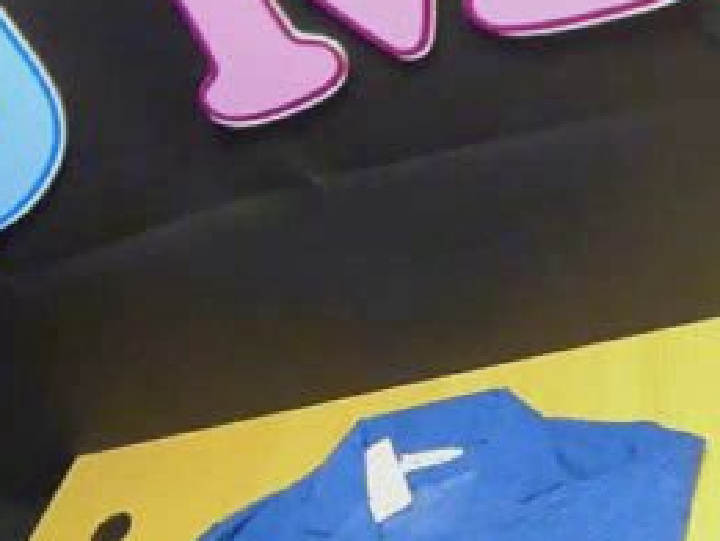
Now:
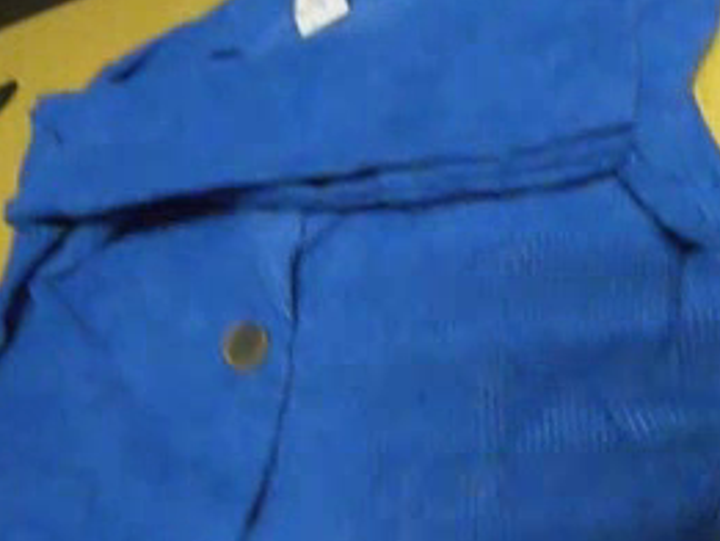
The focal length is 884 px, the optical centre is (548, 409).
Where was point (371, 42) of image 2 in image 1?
[433, 536]
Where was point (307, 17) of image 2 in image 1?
[379, 504]
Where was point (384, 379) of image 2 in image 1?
out of view
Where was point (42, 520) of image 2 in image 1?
out of view
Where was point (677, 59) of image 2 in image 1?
out of view
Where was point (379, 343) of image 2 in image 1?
out of view
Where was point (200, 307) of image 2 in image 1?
out of view
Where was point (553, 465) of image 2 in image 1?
out of view
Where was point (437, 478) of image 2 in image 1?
out of view
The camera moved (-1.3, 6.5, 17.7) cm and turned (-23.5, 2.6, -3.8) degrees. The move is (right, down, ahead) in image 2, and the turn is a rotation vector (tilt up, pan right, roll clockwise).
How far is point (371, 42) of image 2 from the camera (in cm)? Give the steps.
In image 1: (433, 536)
Lens distortion: too large to triangulate
Depth by eye ≈ 44.6 cm
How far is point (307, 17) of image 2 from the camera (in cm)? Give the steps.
In image 1: (379, 504)
Lens distortion: too large to triangulate
Depth by eye ≈ 48.8 cm
